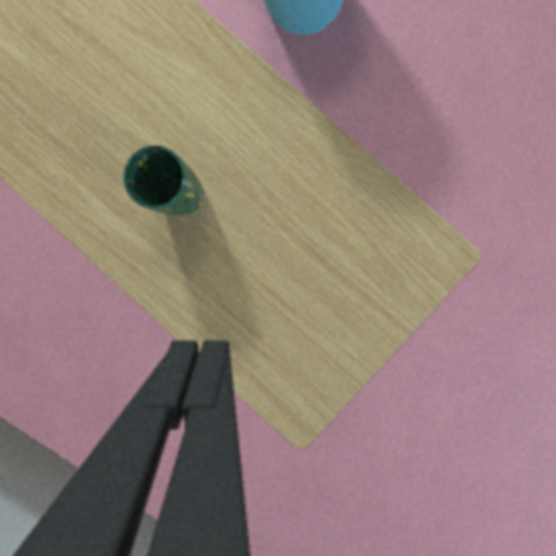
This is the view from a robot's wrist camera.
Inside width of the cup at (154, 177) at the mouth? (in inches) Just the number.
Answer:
2
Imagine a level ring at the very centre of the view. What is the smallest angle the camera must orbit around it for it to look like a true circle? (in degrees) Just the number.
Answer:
4
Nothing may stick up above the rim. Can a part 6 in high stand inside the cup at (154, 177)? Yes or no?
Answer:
no
